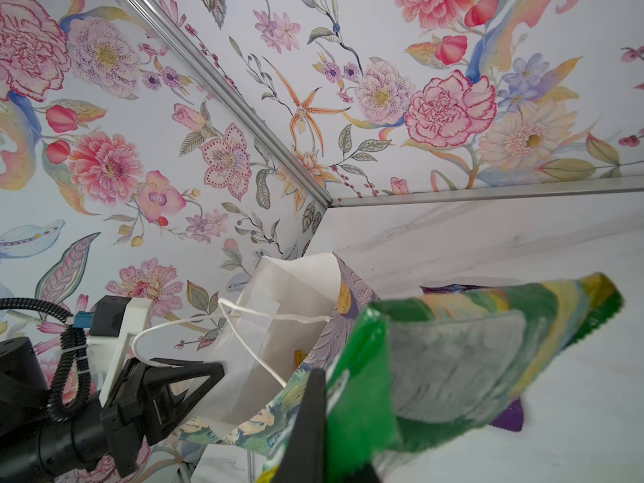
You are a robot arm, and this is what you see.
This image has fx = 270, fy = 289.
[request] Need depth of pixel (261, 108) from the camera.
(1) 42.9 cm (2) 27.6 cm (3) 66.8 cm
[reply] 3
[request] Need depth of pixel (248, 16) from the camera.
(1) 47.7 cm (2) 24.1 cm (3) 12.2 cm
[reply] 1
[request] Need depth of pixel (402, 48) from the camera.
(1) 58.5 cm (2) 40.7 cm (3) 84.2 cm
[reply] 2
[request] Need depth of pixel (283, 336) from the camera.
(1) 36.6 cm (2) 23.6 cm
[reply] 1
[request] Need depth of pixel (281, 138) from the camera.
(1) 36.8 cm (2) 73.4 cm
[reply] 2
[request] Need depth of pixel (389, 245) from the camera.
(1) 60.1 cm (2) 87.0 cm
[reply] 1
